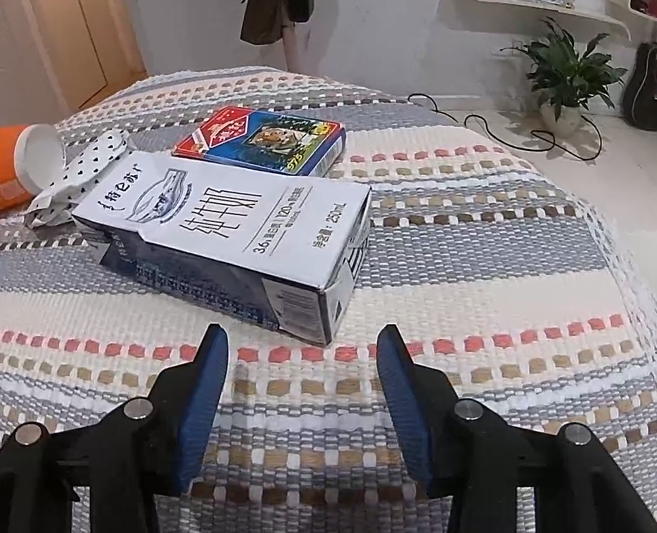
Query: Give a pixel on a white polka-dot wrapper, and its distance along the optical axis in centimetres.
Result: x=81, y=175, 19.7 centimeters
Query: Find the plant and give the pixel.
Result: x=568, y=75
